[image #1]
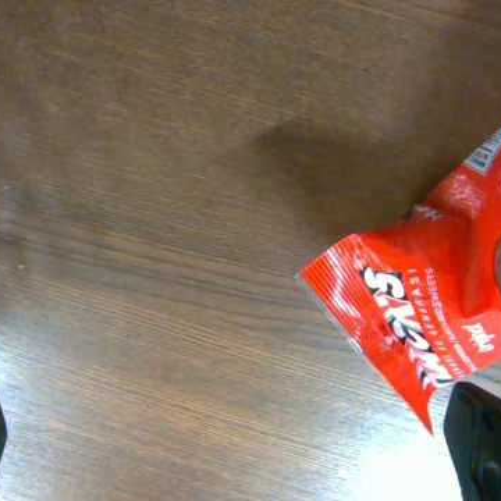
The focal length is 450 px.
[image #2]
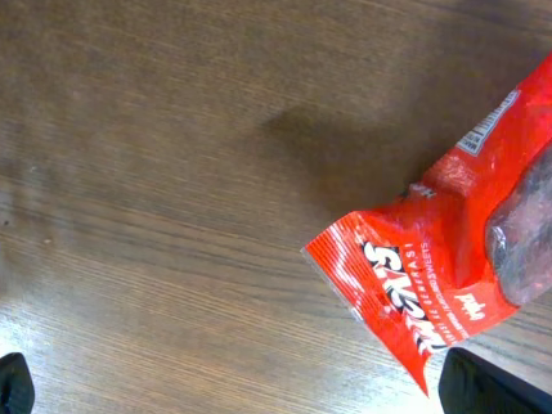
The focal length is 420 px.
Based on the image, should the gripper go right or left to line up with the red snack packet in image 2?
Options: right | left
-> right
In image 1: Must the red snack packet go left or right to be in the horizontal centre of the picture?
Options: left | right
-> left
